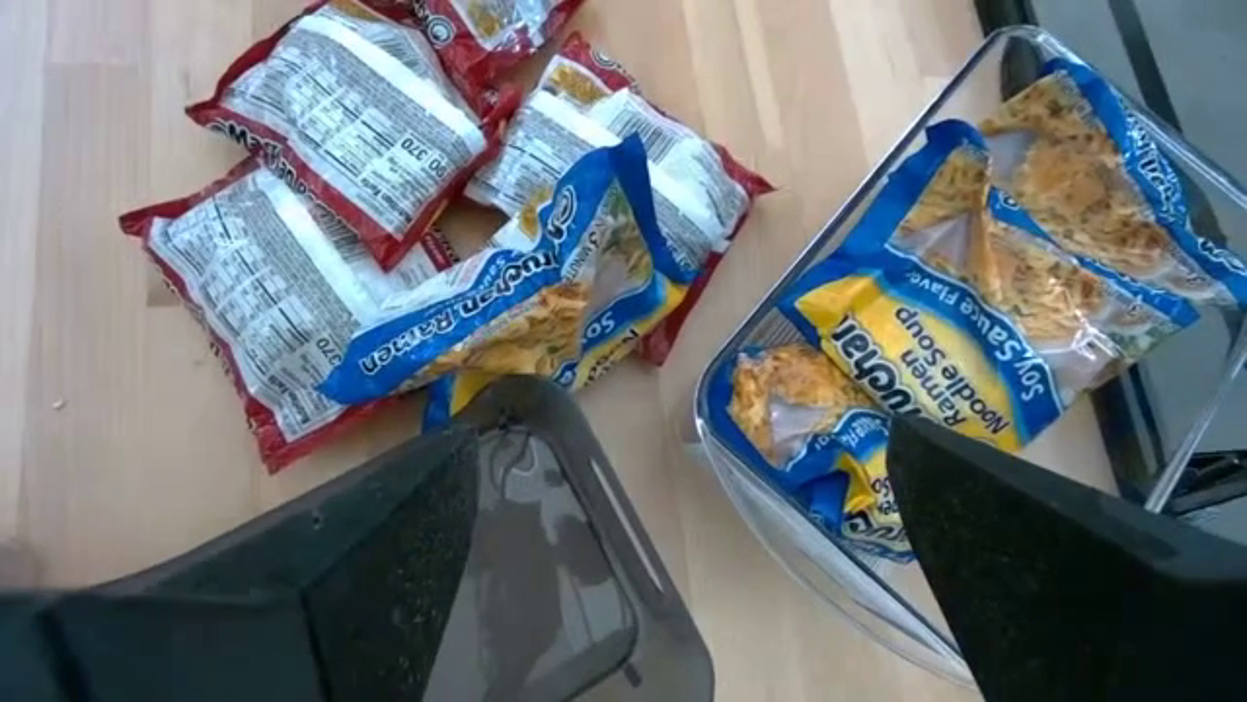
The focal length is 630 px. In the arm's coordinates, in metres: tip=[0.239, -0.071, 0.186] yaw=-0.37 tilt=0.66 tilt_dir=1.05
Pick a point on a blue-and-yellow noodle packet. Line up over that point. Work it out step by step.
Blue-and-yellow noodle packet: at (1080, 164)
Going straight down, the gripper lands at: (597, 508)
Offset right in the picture ~ 0.196 m
Offset up in the picture ~ 0.141 m
Picture right, in the arm's axes = (cos(yaw), sin(yaw)) = (cos(-0.37), sin(-0.37)) = (0.932, -0.362)
Picture up, in the arm's axes = (-sin(yaw), cos(yaw)) = (0.362, 0.932)
Move = offset right * picture right + offset up * picture up = 0.196 * (0.932, -0.362) + 0.141 * (0.362, 0.932) = (0.234, 0.060) m
New position = tip + move = (0.239, -0.071) + (0.234, 0.060) = (0.473, -0.011) m
Distance to move = sqrt(0.234**2 + 0.060**2) = 0.242 m
Lined up before the move (within 0.02 m)? 0.242 >= 0.02, so no
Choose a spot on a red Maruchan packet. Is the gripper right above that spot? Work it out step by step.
Red Maruchan packet: at (275, 275)
Going straight down, the gripper lands at: (597, 508)
Offset right in the picture ~ -0.140 m
Offset up in the picture ~ 0.090 m
Picture right, in the arm's axes = (cos(yaw), sin(yaw)) = (cos(-0.37), sin(-0.37)) = (0.932, -0.362)
Picture up, in the arm's axes = (-sin(yaw), cos(yaw)) = (0.362, 0.932)
Move = offset right * picture right + offset up * picture up = -0.140 * (0.932, -0.362) + 0.090 * (0.362, 0.932) = (-0.098, 0.135) m
New position = tip + move = (0.239, -0.071) + (-0.098, 0.135) = (0.141, 0.064) m
Distance to move = sqrt((-0.098)**2 + 0.135**2) = 0.167 m
Lined up (within 0.02 m)? 0.167 >= 0.02, so no
